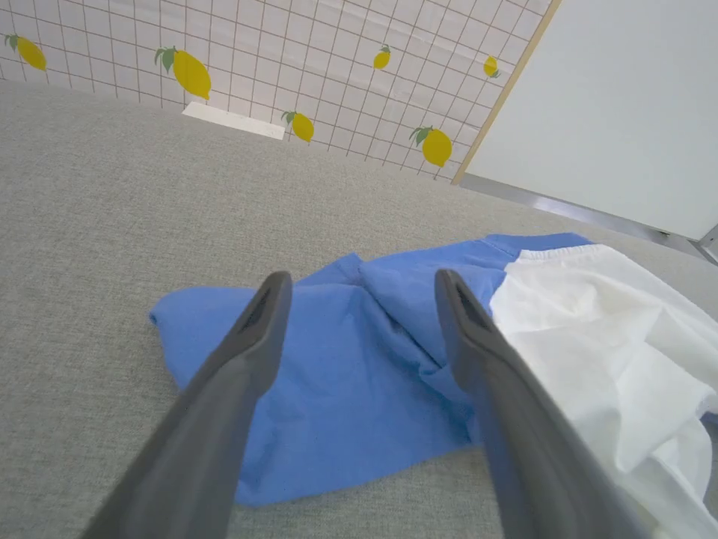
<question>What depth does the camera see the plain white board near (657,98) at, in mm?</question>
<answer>987</answer>
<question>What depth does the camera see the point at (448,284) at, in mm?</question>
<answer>98</answer>
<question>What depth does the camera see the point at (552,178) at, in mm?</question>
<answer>1166</answer>
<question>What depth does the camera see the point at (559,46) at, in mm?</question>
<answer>888</answer>
